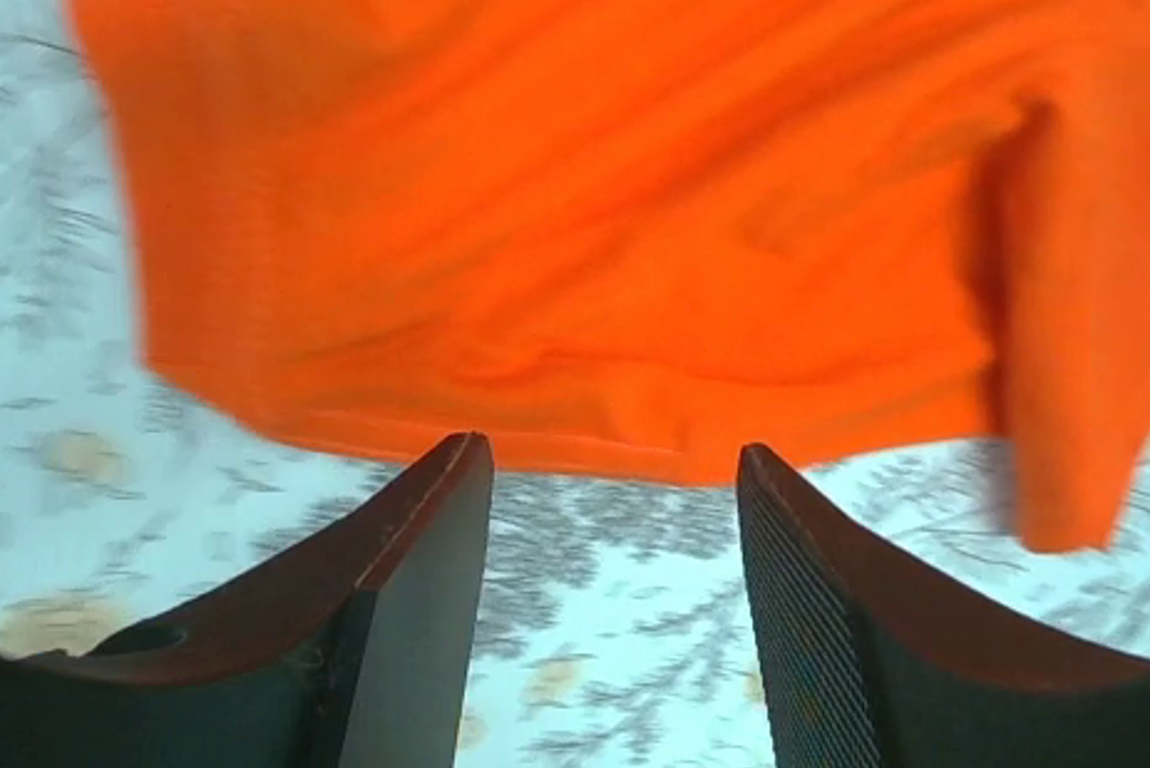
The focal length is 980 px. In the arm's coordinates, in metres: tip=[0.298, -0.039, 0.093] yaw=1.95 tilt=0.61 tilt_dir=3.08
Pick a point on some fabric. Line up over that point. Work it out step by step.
Fabric: at (520, 60)
Going straight down, the gripper lands at: (510, 314)
Error right in the image ≈ 0.003 m
Error up in the image ≈ 0.055 m
Image right, in the arm's axes = (cos(yaw), sin(yaw)) = (cos(1.95), sin(1.95)) = (-0.370, 0.929)
Image up, in the arm's axes = (-sin(yaw), cos(yaw)) = (-0.929, -0.370)
Move = error right × image right + error up × image up = 0.003 × (-0.370, 0.929) + 0.055 × (-0.929, -0.370) = (-0.052, -0.018) m
Goal = tip + move = (0.298, -0.039) + (-0.052, -0.018) = (0.246, -0.057) m
Length of the move = √((-0.052)² + (-0.018)²) = 0.055 m
Lined up before the move (within 0.02 m)? 0.055 ≥ 0.02, so no
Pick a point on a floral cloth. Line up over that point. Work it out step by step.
Floral cloth: at (33, 495)
Going straight down, the gripper lands at: (510, 314)
Error right in the image ≈ -0.104 m
Error up in the image ≈ -0.034 m
Image right, in the arm's axes = (cos(yaw), sin(yaw)) = (cos(1.95), sin(1.95)) = (-0.370, 0.929)
Image up, in the arm's axes = (-sin(yaw), cos(yaw)) = (-0.929, -0.370)
Move = error right × image right + error up × image up = -0.104 × (-0.370, 0.929) + (-0.034) × (-0.929, -0.370) = (0.070, -0.084) m
Goal = tip + move = (0.298, -0.039) + (0.070, -0.084) = (0.368, -0.123) m
Length of the move = √(0.070² + (-0.084)²) = 0.109 m
Lined up before the move (within 0.02 m)? 0.109 ≥ 0.02, so no
